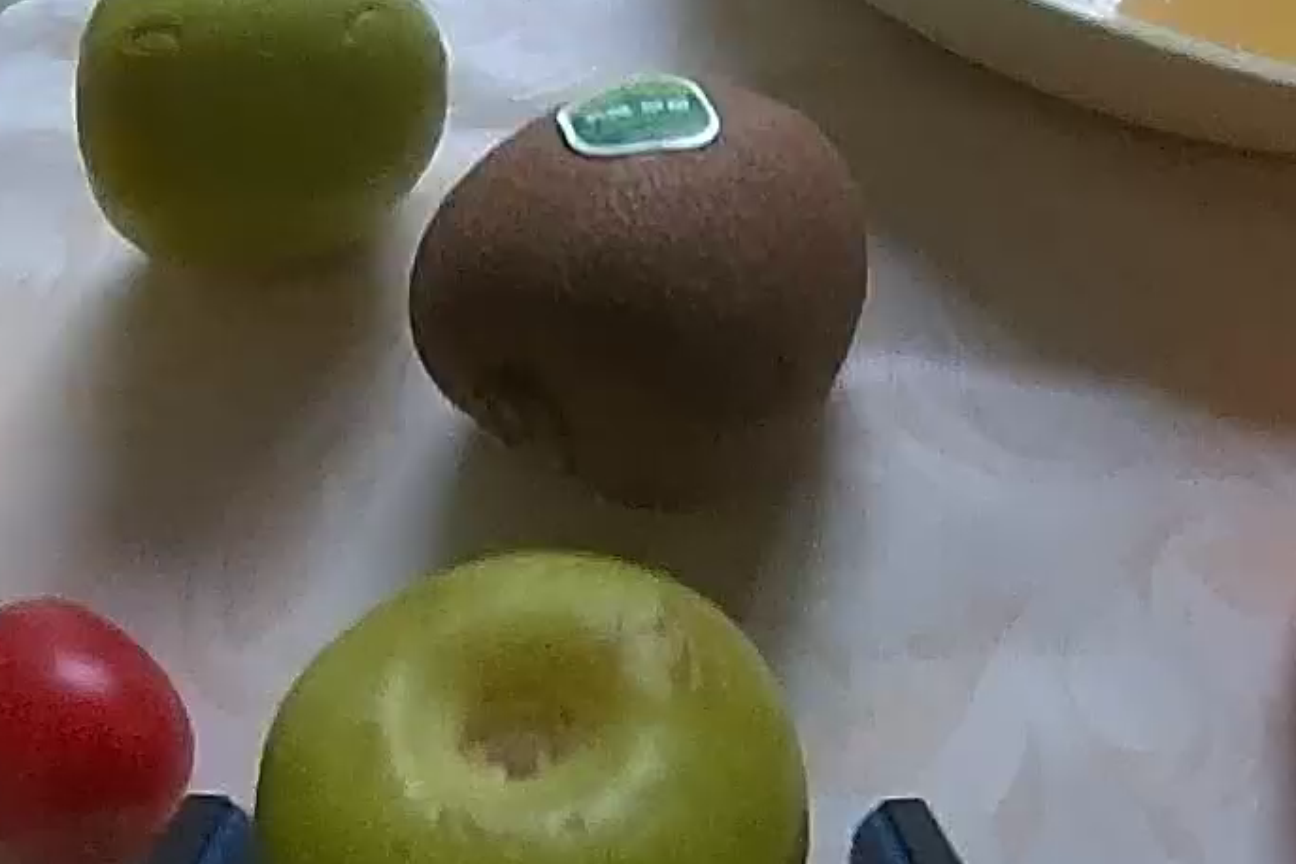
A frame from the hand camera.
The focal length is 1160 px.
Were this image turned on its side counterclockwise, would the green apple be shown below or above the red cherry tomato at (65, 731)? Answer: above
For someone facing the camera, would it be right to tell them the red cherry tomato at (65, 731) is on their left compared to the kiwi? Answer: no
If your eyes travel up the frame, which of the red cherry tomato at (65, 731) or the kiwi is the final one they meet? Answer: the kiwi
